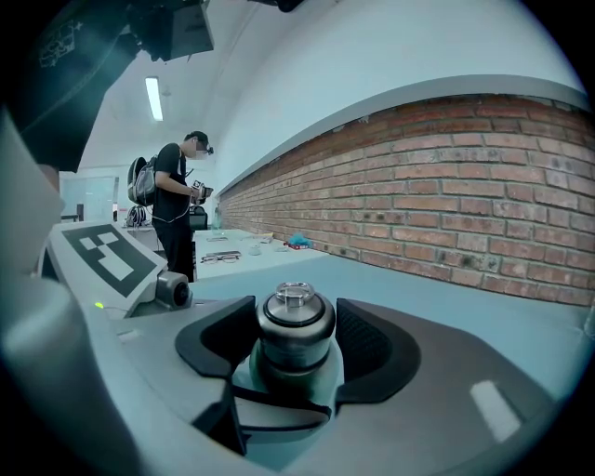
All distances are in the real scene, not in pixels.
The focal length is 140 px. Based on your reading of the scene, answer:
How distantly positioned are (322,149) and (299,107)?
0.292 metres

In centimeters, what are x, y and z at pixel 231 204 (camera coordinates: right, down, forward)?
(-112.8, -53.9, 226.3)

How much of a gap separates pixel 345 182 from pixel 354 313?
0.668 m

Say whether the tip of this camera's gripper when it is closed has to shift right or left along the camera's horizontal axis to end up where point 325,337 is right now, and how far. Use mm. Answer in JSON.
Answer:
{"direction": "right", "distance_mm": 23}

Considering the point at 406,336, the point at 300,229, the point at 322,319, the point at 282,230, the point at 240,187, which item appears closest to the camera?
the point at 406,336

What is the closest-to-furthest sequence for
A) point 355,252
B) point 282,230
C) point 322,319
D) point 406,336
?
point 406,336 → point 322,319 → point 355,252 → point 282,230

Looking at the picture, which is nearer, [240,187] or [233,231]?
[233,231]

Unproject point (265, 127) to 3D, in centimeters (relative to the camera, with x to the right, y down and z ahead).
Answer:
(-26.2, -88.3, 97.3)

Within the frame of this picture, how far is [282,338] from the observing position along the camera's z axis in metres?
0.062

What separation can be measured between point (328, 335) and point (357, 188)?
63.6 cm

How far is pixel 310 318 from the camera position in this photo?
0.225ft

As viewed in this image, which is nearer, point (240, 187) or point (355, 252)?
point (355, 252)

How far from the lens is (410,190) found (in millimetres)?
417

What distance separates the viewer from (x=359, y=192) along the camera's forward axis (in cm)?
58.1

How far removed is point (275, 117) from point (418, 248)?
1.178m

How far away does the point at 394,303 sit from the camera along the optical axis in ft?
0.931

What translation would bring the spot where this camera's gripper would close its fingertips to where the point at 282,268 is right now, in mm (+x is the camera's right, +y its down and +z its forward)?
(-49, 69, 403)

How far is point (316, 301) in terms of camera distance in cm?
8.1

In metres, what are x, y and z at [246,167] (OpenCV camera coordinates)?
(-0.506, -0.676, 1.282)

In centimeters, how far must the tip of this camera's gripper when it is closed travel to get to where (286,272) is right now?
37.4

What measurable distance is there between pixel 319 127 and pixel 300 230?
59.9cm

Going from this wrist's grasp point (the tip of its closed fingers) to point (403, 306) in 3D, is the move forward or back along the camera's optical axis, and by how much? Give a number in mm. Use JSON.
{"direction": "forward", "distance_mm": 161}

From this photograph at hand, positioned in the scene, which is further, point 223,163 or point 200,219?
point 223,163

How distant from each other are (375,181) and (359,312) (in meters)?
0.600

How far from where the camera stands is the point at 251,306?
8.4cm

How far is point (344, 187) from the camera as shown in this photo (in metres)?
0.638

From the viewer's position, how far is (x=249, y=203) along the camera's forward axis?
1.595 meters
